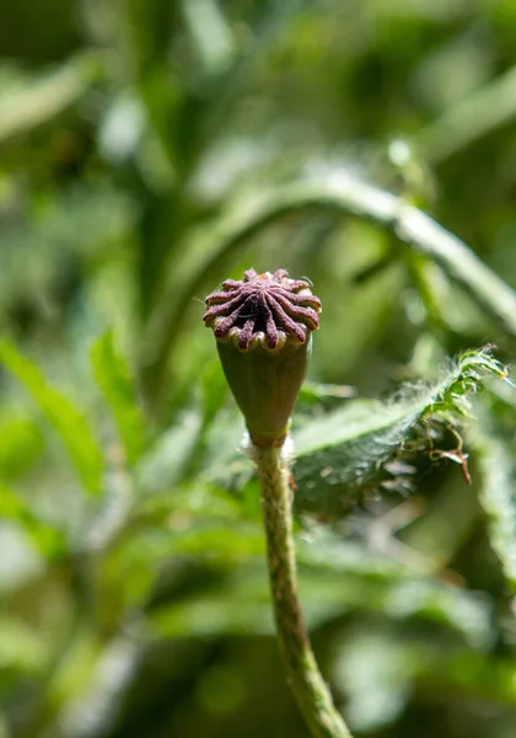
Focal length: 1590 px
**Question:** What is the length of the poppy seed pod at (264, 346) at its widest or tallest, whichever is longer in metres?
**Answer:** around 0.026 m

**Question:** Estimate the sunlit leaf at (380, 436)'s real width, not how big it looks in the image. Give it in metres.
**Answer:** around 0.016 m

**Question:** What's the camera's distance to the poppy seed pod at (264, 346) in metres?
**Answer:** around 0.235 m

